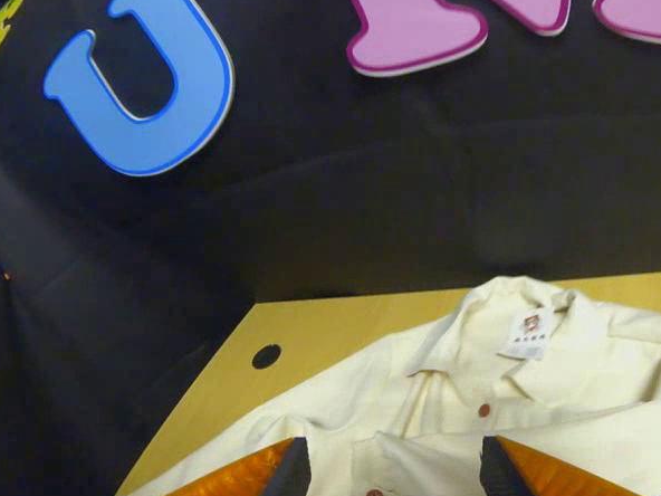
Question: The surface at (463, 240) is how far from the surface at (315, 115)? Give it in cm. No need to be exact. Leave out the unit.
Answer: 23

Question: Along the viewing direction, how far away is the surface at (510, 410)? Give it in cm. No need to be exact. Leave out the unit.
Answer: 26

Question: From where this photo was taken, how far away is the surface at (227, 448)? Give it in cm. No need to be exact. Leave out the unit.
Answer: 36

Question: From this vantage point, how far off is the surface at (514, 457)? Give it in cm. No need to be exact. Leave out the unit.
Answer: 10

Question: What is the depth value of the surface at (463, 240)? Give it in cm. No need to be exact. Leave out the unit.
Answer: 40

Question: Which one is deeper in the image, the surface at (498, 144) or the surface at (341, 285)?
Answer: surface at (341, 285)

